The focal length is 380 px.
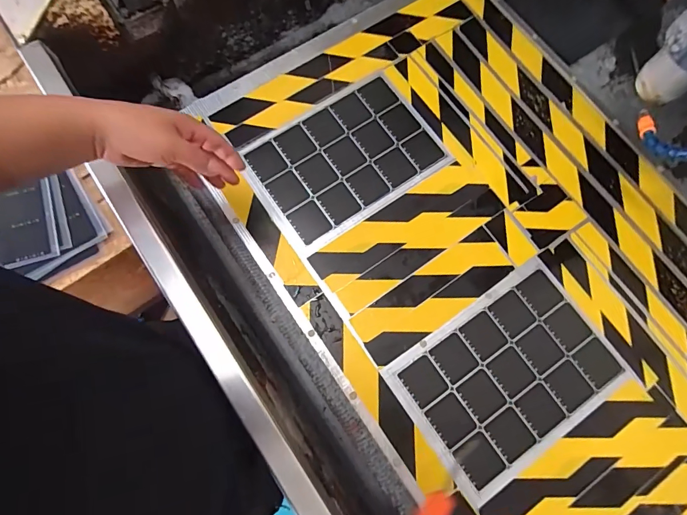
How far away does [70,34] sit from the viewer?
0.498m

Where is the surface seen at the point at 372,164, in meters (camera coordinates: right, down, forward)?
(0.045, -0.140, 0.577)

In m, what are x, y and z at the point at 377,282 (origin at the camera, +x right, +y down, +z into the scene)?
(0.048, 0.037, 0.529)

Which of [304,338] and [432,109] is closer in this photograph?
[304,338]

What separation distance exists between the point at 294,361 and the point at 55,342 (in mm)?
374

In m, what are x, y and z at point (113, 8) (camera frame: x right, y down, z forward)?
(-0.325, -0.351, 0.552)

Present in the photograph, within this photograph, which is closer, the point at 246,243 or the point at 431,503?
the point at 431,503

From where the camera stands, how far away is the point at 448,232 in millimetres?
552

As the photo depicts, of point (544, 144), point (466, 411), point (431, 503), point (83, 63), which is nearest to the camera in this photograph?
point (431, 503)

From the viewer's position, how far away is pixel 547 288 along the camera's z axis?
21.01 inches

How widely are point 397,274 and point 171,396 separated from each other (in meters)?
0.322

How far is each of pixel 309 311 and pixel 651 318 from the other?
0.482 m

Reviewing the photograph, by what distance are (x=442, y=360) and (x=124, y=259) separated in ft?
1.651

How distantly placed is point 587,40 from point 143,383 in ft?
3.740

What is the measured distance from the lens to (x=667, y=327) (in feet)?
1.704

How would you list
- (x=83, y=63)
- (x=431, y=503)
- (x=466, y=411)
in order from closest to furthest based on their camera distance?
(x=431, y=503) → (x=466, y=411) → (x=83, y=63)

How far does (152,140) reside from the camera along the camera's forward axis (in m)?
0.362

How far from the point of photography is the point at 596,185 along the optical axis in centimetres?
57.5

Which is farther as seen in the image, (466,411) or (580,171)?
(580,171)

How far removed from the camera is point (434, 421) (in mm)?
479

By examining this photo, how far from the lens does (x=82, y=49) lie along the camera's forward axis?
521 mm

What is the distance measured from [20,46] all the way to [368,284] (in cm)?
52.8

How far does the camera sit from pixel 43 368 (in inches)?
14.61
